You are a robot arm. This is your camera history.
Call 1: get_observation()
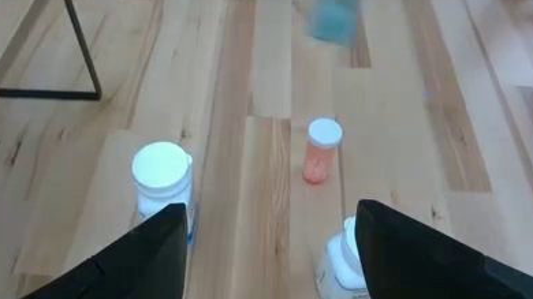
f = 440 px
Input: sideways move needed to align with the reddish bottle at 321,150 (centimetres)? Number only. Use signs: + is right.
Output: +6.2
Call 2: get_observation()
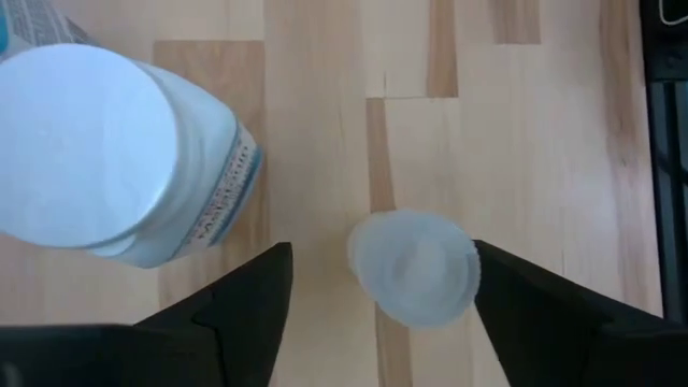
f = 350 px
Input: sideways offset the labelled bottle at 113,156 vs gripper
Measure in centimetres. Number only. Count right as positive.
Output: -5.4
